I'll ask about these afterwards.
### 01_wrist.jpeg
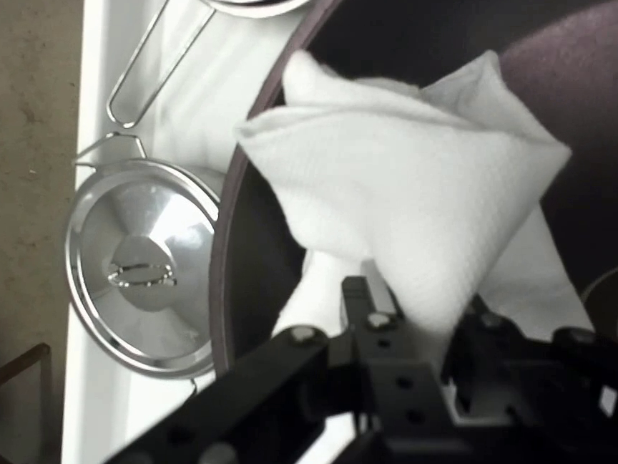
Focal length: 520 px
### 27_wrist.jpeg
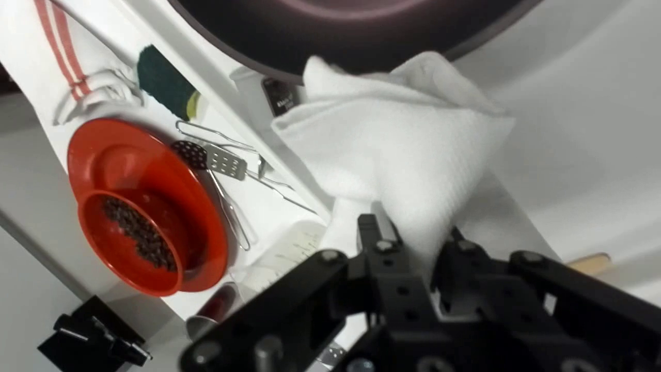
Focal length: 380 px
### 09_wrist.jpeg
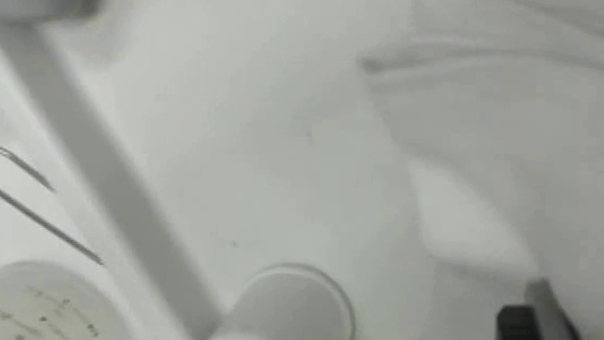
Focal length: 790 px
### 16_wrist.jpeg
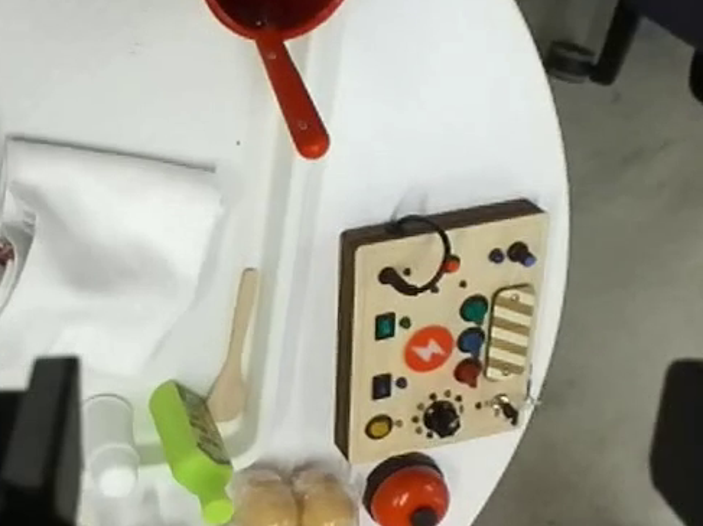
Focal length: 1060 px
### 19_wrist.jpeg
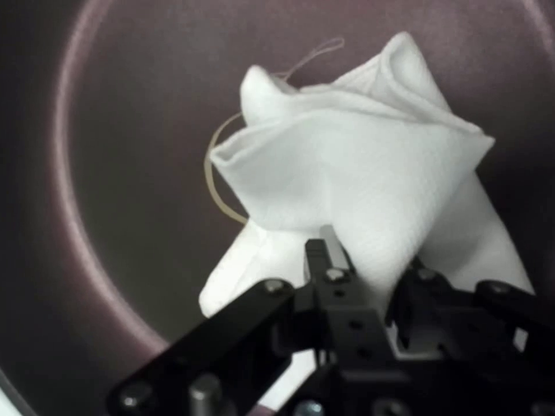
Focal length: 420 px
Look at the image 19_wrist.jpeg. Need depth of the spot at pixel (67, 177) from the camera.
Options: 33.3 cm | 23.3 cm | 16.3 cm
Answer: 23.3 cm
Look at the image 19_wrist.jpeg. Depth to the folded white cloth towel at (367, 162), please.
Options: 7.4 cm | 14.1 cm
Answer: 14.1 cm
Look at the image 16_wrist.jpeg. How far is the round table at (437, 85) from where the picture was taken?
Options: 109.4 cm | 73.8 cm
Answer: 73.8 cm
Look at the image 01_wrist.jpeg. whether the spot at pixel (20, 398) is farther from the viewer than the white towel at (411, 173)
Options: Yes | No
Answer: Yes
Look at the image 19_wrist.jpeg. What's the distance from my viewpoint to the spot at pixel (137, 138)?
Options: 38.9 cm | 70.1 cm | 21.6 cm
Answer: 21.6 cm
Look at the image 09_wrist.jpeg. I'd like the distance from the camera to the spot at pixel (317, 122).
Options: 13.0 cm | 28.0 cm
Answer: 28.0 cm
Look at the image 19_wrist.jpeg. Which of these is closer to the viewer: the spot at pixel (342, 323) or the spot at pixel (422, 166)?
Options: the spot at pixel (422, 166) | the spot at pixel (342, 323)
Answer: the spot at pixel (342, 323)
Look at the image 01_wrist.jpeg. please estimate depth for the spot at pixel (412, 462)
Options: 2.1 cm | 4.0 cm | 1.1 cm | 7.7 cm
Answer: 7.7 cm
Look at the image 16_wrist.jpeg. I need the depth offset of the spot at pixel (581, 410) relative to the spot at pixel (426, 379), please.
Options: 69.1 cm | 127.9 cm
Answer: 127.9 cm
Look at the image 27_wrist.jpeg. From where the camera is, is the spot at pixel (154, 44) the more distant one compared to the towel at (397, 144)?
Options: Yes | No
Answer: Yes
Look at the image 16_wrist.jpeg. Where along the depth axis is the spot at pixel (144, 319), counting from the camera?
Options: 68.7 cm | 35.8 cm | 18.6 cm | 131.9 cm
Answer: 68.7 cm
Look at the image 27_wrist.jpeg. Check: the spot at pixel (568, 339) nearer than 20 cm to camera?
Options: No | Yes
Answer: Yes
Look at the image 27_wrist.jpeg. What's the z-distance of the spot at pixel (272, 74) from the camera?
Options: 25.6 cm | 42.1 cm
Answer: 25.6 cm
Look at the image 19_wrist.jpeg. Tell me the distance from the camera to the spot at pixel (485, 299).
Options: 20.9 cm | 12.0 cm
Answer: 12.0 cm
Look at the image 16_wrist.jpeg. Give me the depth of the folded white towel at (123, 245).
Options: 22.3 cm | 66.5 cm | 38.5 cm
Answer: 66.5 cm
